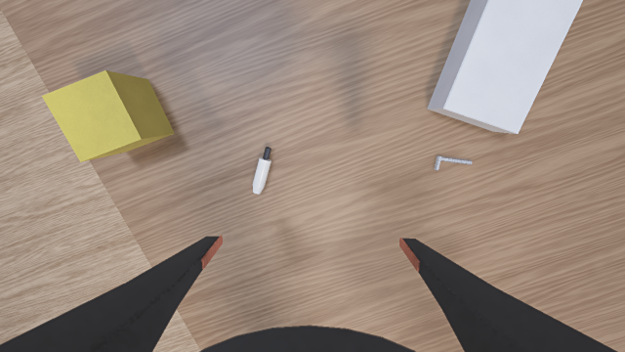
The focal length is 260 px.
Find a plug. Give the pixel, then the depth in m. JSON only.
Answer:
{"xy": [262, 171], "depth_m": 0.227}

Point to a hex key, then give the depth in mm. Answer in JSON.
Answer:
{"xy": [450, 160], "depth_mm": 235}

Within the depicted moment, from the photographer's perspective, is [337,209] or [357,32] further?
[337,209]

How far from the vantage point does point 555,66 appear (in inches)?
8.74

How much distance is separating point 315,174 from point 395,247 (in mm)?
109

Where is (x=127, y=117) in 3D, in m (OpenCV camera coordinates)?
(-0.126, -0.039, 0.178)

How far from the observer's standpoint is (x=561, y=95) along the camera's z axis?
8.97 inches

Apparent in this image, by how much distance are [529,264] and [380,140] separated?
0.671ft

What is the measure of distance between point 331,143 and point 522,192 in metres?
0.19

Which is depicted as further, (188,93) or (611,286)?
(611,286)

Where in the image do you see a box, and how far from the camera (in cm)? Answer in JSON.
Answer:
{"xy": [501, 61], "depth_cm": 19.2}

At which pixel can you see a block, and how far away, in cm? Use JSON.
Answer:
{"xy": [108, 114], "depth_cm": 17.7}

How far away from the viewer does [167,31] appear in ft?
0.69

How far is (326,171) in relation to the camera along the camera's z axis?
0.24 m

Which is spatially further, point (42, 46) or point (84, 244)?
point (84, 244)

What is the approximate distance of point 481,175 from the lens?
9.58 inches

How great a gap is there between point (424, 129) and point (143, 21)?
0.25 m

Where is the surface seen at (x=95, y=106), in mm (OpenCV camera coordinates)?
(-146, -47, 176)

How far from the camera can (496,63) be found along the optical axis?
0.19m

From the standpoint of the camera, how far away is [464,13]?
21.1 cm

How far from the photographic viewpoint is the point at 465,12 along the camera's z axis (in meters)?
0.21
